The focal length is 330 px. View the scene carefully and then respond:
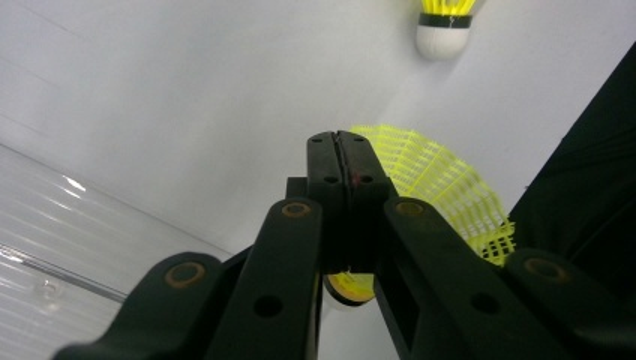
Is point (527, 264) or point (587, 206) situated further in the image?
point (587, 206)

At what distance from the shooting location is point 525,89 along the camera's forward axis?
198 mm

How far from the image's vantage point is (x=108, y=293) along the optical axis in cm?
21.0

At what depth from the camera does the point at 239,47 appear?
0.592ft

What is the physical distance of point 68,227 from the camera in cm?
19.8

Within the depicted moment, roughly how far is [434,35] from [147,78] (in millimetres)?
156

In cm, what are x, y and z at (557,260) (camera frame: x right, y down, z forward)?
(4.7, 1.6, 6.4)

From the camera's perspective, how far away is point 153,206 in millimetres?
199

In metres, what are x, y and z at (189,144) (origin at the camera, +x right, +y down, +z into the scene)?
(-0.076, -0.021, 0.191)

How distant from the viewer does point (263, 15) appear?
17.7 centimetres

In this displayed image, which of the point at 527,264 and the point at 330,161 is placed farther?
the point at 330,161

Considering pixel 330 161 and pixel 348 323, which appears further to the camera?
pixel 348 323

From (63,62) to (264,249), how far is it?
185mm

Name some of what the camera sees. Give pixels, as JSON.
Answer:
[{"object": "clear plastic tray", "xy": [59, 248]}]

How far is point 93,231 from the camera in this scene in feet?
0.66

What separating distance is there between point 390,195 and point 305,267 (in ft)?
0.13

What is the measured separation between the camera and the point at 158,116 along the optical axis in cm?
18.6

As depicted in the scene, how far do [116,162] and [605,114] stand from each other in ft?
1.17
